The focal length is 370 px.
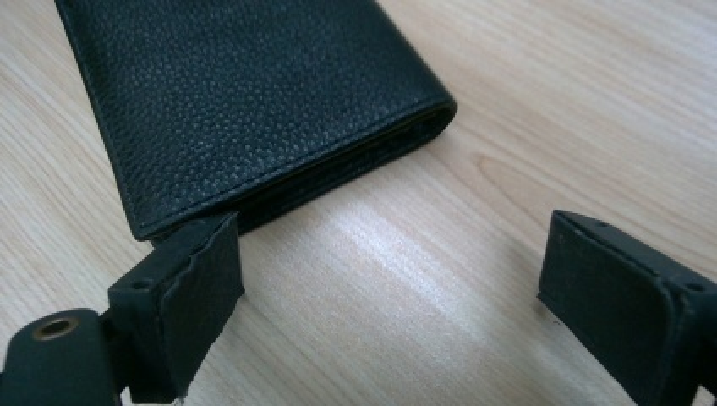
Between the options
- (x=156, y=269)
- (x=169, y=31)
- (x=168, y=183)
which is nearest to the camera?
(x=156, y=269)

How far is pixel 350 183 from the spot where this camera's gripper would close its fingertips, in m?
0.017

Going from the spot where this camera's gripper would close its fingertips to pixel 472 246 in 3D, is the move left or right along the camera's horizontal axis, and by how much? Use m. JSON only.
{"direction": "right", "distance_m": 0.024}

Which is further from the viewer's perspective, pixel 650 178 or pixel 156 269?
pixel 650 178

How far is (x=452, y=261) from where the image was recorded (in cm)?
10.4

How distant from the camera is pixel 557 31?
0.136 meters

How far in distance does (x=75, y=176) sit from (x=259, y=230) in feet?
0.204

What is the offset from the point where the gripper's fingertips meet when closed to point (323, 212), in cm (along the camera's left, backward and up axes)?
(1.9, 0.3, 0.4)

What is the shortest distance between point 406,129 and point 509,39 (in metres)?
0.063

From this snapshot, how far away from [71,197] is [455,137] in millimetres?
121

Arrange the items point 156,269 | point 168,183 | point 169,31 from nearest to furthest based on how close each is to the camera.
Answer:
point 156,269, point 168,183, point 169,31

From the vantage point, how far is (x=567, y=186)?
0.113 m

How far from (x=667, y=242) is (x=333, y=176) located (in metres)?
0.099

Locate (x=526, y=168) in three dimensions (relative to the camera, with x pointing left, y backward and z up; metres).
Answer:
(-0.053, -0.115, 0.011)

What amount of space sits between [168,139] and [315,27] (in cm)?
5.6

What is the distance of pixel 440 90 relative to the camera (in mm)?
106

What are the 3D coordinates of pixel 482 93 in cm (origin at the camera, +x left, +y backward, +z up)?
(-4.3, -12.5, 3.7)

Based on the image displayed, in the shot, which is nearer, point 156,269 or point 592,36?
point 156,269

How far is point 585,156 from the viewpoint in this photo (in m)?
0.117

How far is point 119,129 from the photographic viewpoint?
103 millimetres

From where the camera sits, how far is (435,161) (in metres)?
0.116

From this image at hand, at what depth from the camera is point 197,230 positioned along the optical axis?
77mm

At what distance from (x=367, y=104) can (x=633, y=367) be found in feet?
0.273

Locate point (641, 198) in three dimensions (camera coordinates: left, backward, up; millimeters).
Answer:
(-86, -111, 1)

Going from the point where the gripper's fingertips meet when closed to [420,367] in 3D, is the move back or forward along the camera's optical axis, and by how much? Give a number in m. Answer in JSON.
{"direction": "back", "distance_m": 0.018}

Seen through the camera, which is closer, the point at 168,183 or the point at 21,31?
the point at 168,183

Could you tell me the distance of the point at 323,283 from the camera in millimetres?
102
